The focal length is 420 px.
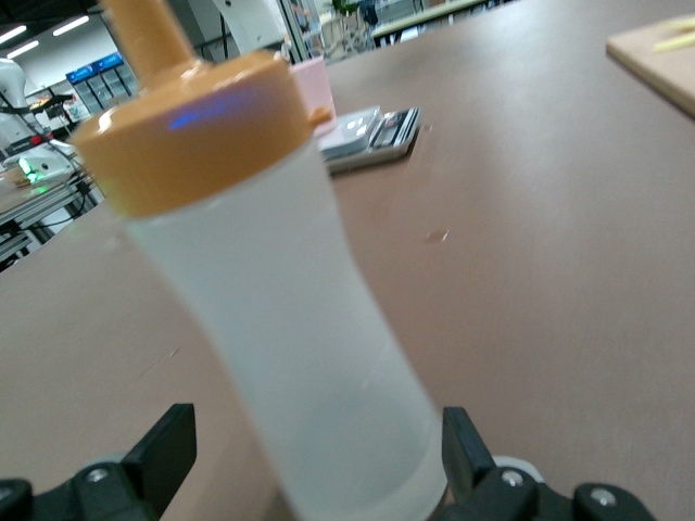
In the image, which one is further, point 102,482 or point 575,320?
point 575,320

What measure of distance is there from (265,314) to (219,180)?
3.8 cm

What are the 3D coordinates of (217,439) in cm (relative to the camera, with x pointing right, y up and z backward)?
(-7.0, -9.3, -22.0)

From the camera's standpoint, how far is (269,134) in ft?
0.30

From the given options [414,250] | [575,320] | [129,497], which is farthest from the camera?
[414,250]

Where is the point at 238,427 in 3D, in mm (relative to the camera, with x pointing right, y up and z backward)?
(-59, -88, -222)

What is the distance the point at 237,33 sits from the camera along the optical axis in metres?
1.04

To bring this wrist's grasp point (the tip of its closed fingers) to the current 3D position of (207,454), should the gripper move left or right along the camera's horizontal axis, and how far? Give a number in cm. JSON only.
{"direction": "left", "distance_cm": 6.2}

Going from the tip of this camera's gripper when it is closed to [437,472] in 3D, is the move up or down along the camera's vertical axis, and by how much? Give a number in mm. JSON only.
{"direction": "down", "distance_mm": 21}

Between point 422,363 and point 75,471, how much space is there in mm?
203

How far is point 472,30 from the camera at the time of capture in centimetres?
117.8

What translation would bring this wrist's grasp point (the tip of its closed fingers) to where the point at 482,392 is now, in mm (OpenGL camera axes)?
(72, 0, -28)

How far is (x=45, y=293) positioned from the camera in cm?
49.5

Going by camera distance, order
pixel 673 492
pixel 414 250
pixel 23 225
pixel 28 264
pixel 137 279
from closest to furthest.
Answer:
pixel 673 492, pixel 414 250, pixel 137 279, pixel 28 264, pixel 23 225

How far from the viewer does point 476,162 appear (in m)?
0.41

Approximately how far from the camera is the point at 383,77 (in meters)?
1.00

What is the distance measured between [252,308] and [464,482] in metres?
0.08

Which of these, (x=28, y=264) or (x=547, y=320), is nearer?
(x=547, y=320)

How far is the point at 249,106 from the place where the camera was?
0.09 metres

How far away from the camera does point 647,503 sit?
137 millimetres

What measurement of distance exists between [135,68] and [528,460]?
18.1cm

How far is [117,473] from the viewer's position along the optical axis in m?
0.11

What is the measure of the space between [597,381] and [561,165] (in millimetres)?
229

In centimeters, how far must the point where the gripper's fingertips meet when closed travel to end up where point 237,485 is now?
6.6

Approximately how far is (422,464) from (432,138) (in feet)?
1.41

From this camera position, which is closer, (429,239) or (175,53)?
(175,53)

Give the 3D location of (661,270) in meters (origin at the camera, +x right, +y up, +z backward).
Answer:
(0.164, -0.004, -0.219)
